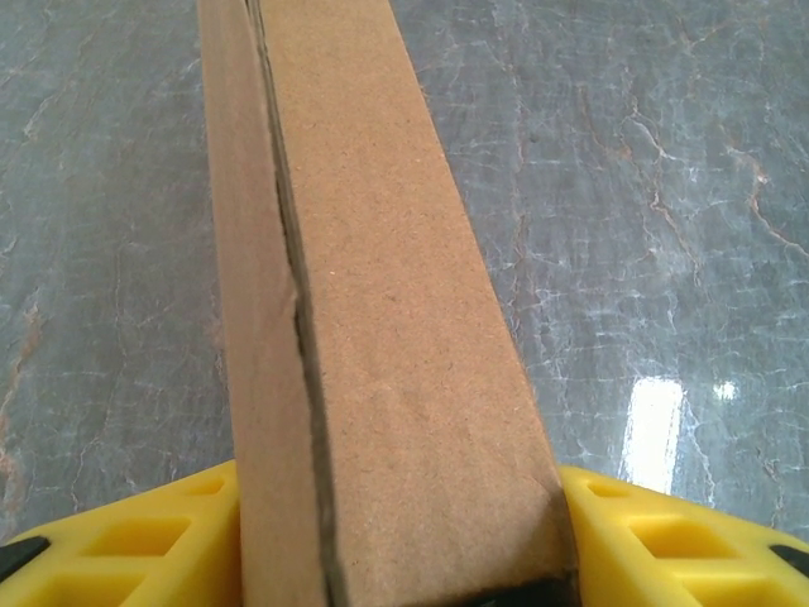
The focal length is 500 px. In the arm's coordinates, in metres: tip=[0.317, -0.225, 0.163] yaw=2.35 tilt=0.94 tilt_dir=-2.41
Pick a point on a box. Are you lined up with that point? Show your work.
Box: at (378, 316)
Where the gripper would land if it went straight down: (404, 488)
Offset right in the image ≈ -0.005 m
Offset up in the image ≈ 0.023 m
Image right, in the arm's axes = (cos(yaw), sin(yaw)) = (cos(2.35), sin(2.35)) = (-0.703, 0.711)
Image up, in the arm's axes = (-sin(yaw), cos(yaw)) = (-0.711, -0.703)
Move = offset right · image right + offset up · image up = -0.005 · (-0.703, 0.711) + 0.023 · (-0.711, -0.703) = (-0.013, -0.020) m
Target = tip + move = (0.317, -0.225) + (-0.013, -0.020) = (0.304, -0.245) m
Length of the move = √((-0.013)² + (-0.020)²) = 0.024 m
Lined up (within 0.02 m)? 0.024 ≥ 0.02, so no
